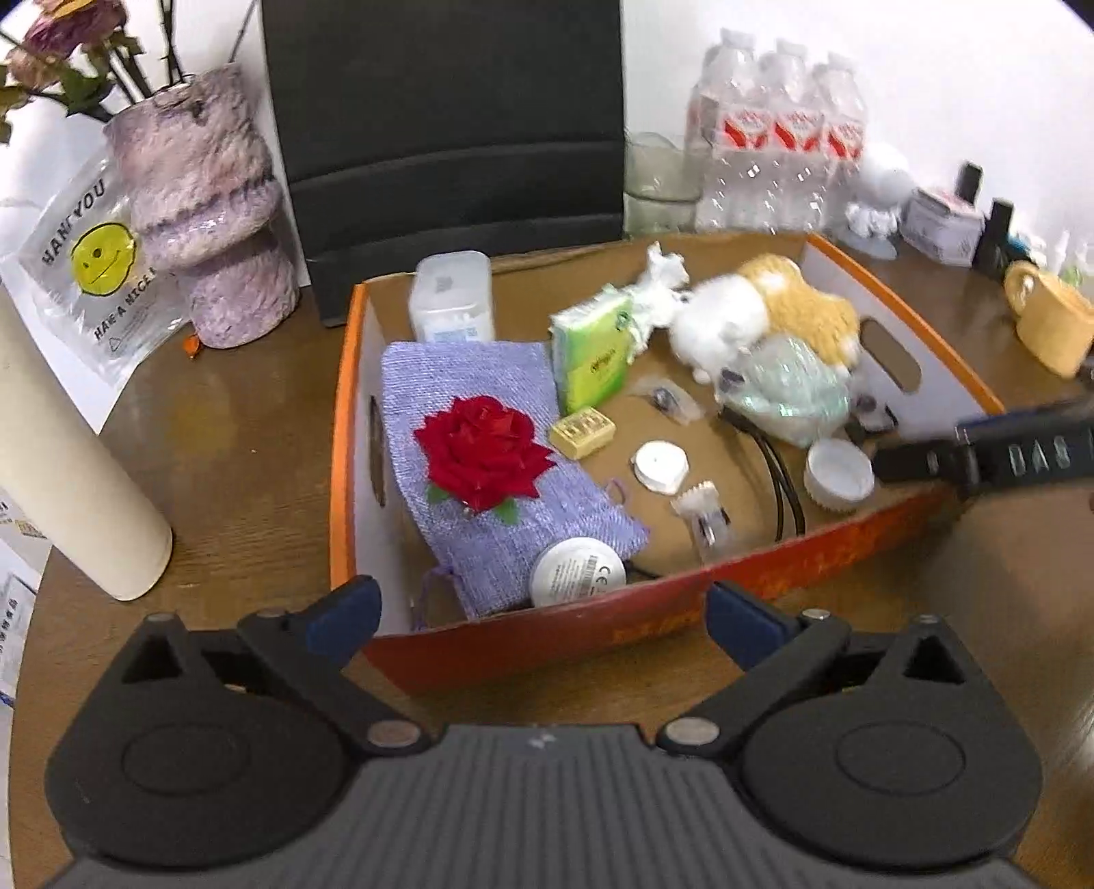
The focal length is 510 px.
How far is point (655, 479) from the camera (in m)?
0.253
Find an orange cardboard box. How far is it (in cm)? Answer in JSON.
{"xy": [341, 438], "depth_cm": 19.3}
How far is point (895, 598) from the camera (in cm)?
20.4
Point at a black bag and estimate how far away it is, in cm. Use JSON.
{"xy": [445, 130], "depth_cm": 29.6}
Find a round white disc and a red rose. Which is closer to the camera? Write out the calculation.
Round white disc: at (578, 571), depth: about 19.8 cm
Red rose: at (482, 450), depth: about 21.9 cm
Comparison: 19.8 < 21.9
Closer: round white disc
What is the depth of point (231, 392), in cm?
33.9
